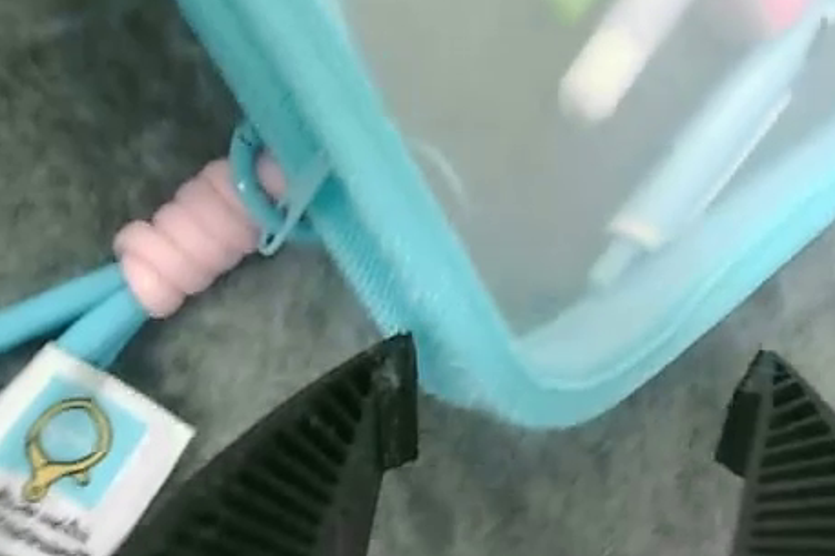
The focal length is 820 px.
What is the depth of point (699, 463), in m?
0.176
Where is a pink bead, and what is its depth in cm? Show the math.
Position in the image: (181, 243)
Edge pixels: (127, 285), (240, 202)
Size in pixels = √((240 - 127)² + (285 - 202)²) = 140 px
Actual size ≈ 2.3 cm
Depth = focal length · actual size / size in pixels = 820 · 2.3 / 140 = 13.5 cm
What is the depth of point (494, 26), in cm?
16.0
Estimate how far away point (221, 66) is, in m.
0.142
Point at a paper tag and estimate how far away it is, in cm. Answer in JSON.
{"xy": [48, 462], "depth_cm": 13.2}
